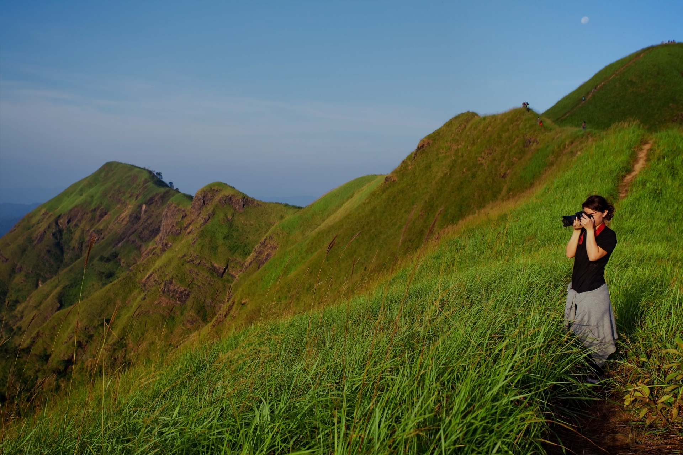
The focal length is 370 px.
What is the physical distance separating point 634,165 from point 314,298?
15.6 metres

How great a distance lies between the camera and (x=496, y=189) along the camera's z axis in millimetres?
30766

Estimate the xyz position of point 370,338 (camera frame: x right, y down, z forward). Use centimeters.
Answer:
(32, 125, 419)

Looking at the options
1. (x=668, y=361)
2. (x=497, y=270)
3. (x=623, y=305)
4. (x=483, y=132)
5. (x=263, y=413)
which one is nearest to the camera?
(x=263, y=413)

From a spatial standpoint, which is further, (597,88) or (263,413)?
(597,88)

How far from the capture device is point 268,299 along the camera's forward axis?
37531 mm

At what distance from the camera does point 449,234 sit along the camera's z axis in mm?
16422

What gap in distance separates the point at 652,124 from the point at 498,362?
6600cm

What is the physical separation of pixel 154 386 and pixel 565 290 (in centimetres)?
634

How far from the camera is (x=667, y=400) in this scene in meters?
3.76

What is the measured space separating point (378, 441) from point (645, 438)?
295 cm

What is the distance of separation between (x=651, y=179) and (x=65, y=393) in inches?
698

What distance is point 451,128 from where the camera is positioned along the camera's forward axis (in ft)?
156

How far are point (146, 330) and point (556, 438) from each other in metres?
6.18

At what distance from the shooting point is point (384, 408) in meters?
3.03

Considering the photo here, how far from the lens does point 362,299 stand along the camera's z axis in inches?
301

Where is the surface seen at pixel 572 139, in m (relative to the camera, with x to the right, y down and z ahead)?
(15.20, -5.79, 24.48)

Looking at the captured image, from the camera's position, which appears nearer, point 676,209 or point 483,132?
point 676,209

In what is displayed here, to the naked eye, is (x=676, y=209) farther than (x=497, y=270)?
Yes

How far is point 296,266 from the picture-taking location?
158 ft

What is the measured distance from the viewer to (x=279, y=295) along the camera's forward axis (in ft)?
111

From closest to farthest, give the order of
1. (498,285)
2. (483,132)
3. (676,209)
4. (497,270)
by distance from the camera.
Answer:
(498,285) → (497,270) → (676,209) → (483,132)

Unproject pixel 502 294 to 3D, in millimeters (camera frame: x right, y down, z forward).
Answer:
(2409, 1011, 5582)
